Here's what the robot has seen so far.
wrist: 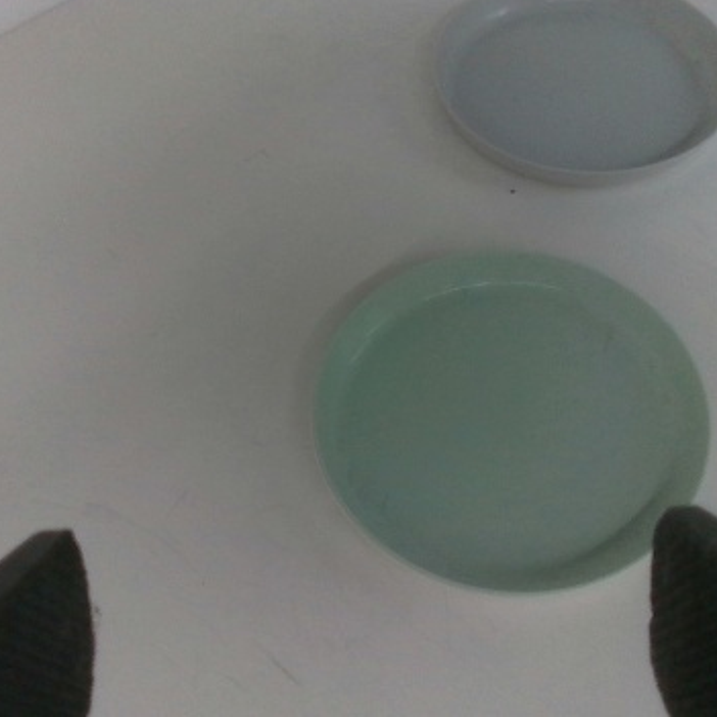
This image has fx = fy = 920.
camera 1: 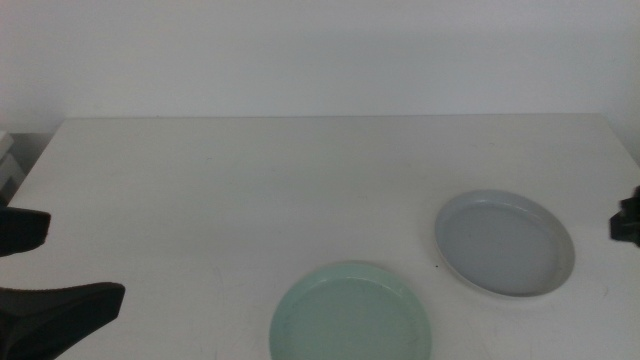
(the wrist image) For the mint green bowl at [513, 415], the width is 19.7 cm.
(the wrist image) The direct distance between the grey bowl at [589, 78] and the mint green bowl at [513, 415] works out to 28.6 cm.
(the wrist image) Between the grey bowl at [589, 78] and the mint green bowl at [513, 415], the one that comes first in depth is the mint green bowl.
